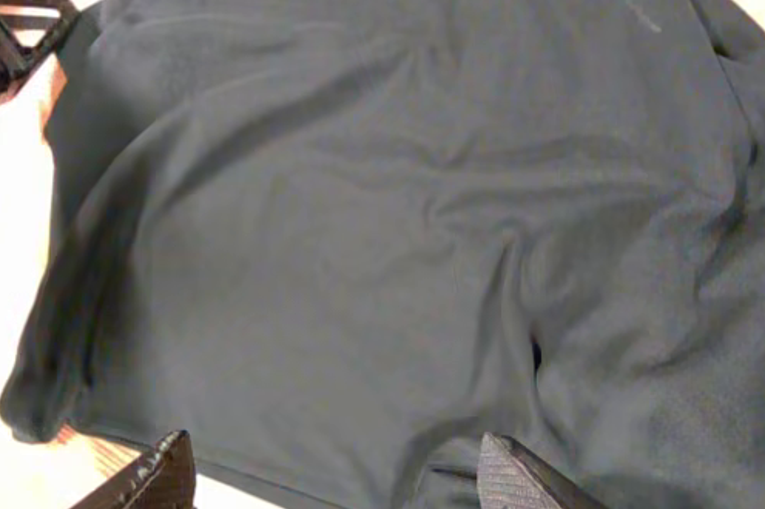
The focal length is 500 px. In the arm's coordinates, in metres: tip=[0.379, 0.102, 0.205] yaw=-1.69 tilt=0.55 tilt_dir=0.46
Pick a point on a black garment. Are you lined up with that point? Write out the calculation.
Black garment: pixel (395, 188)
Where the gripper would land: (464, 340)
Offset right in the image ~ -0.042 m
Offset up in the image ~ 0.093 m
Image right, in the arm's axes = (cos(yaw), sin(yaw)) = (cos(-1.69), sin(-1.69)) = (-0.119, -0.993)
Image up, in the arm's axes = (-sin(yaw), cos(yaw)) = (0.993, -0.119)
Move = offset right * image right + offset up * image up = -0.042 * (-0.119, -0.993) + 0.093 * (0.993, -0.119) = (0.097, 0.031) m
Target = tip + move = (0.379, 0.102) + (0.097, 0.031) = (0.476, 0.133) m
Distance to move = sqrt(0.097**2 + 0.031**2) = 0.102 m
Lined up (within 0.02 m)? 0.102 >= 0.02, so no
